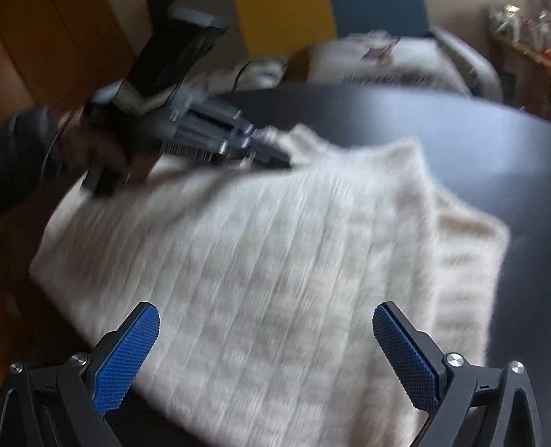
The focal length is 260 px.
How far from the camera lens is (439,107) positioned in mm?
293

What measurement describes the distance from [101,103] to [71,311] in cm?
18.4

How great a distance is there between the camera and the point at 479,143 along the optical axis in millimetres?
232

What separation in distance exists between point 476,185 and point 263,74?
79.9cm

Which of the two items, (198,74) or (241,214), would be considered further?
(198,74)

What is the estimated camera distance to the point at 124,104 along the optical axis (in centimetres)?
15.7

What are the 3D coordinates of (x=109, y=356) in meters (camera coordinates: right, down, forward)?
(-0.057, 0.046, 0.068)

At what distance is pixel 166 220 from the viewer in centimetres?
20.0

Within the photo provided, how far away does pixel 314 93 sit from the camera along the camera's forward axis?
1.252 feet

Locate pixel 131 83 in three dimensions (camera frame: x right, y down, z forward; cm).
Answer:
(-10.5, -10.5, 15.1)

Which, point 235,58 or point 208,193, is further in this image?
point 235,58

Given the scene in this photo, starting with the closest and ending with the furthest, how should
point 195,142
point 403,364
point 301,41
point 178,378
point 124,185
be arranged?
point 403,364, point 178,378, point 195,142, point 124,185, point 301,41

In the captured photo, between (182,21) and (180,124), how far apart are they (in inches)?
3.12

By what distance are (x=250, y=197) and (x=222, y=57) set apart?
110.8 cm

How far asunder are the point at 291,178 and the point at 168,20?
0.15 metres

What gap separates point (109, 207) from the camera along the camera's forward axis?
0.23 metres

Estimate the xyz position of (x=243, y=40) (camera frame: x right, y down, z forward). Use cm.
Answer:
(-12.9, -78.6, 91.4)

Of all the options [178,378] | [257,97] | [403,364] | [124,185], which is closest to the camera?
[403,364]

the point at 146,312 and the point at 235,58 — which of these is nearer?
the point at 146,312

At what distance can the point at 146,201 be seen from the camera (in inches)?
8.67

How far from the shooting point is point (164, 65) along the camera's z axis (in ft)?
0.47

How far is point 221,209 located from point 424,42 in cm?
93.9

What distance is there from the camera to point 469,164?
0.711 ft
